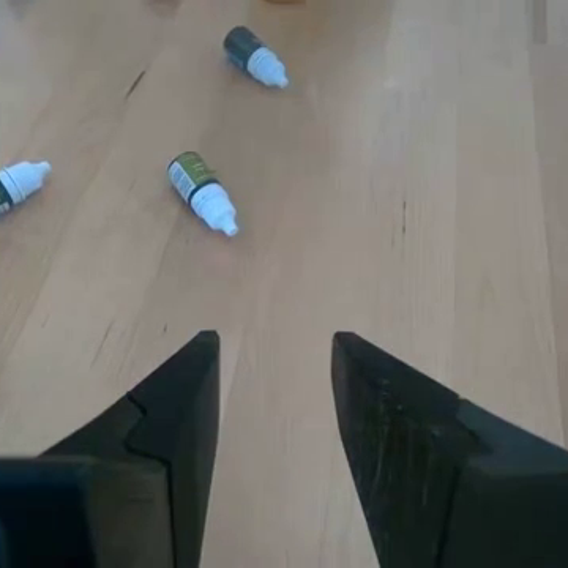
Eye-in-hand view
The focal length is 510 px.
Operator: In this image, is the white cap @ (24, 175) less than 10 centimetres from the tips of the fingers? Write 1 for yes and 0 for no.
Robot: 0
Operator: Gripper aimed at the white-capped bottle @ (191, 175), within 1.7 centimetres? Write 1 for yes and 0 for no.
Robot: 0
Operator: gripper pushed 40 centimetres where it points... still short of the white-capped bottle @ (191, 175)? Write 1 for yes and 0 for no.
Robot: 0
